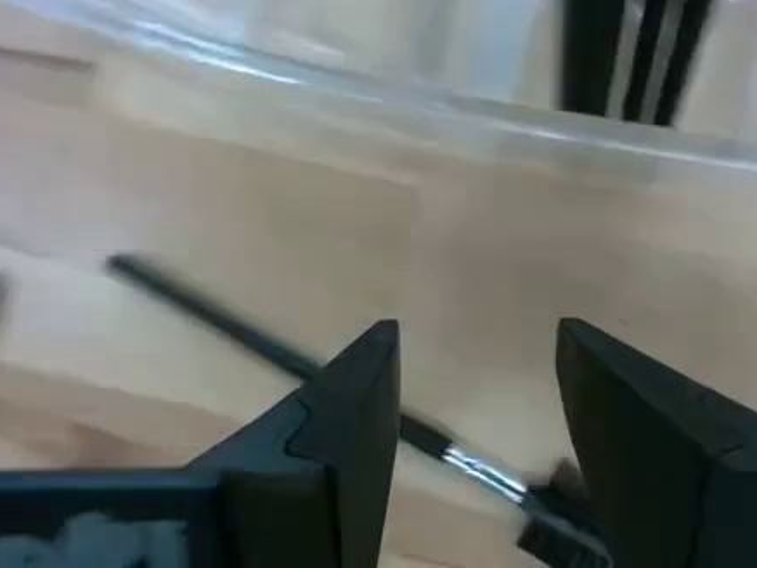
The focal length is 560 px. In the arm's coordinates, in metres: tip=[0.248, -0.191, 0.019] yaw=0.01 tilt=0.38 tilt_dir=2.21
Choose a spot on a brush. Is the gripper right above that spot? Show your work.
Brush: pixel (560, 539)
Spot straight below the gripper: (503, 323)
Offset right in the image ≈ 0.014 m
Offset up in the image ≈ -0.052 m
Image right, in the arm's axes = (cos(yaw), sin(yaw)) = (cos(0.01), sin(0.01)) = (1.000, 0.010)
Image up, in the arm's axes = (-sin(yaw), cos(yaw)) = (-0.010, 1.000)
Move = offset right × image right + offset up × image up = 0.014 × (1.000, 0.010) + (-0.052) × (-0.010, 1.000) = (0.015, -0.052) m
New position = tip + move = (0.248, -0.191) + (0.015, -0.052) = (0.263, -0.243) m
Length of the move = √(0.015² + (-0.052)²) = 0.054 m
Lined up (within 0.02 m)? 0.054 ≥ 0.02, so no
